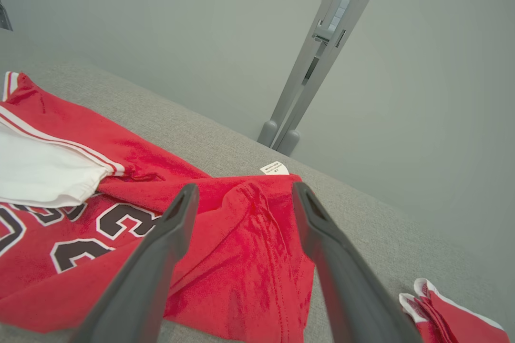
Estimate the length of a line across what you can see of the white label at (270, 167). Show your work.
True size ≈ 2.8 cm
Edges: (261, 167), (286, 167)
Size in the image = 286 - 261 = 25 px
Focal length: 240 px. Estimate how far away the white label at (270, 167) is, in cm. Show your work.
Distance = focal length * true size / size in the image = 240 * 2.8 / 25 = 26.9 cm
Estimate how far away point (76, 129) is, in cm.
25.7
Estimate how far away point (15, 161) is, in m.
0.188
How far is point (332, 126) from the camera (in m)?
0.613
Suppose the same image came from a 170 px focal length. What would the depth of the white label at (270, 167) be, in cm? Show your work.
Distance = focal length * true size / size in the image = 170 * 2.8 / 25 = 19.0 cm
